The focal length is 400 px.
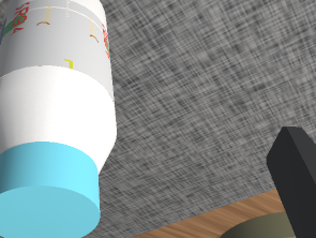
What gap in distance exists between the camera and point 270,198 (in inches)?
11.62

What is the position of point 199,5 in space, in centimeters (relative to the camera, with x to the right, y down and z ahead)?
(1.7, -4.7, 16.6)

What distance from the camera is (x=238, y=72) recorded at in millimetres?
199

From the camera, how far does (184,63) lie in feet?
0.622

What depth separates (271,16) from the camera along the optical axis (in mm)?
177

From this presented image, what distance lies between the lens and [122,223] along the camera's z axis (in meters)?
0.296

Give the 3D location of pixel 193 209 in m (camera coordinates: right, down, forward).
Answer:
(0.023, 0.061, 0.292)

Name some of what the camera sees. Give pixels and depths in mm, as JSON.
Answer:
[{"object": "bottle", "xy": [48, 115], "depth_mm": 104}]

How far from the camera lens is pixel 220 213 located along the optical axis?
0.994 ft

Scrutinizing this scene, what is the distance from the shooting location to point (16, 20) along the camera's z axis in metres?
0.130

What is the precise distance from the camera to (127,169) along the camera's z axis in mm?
247
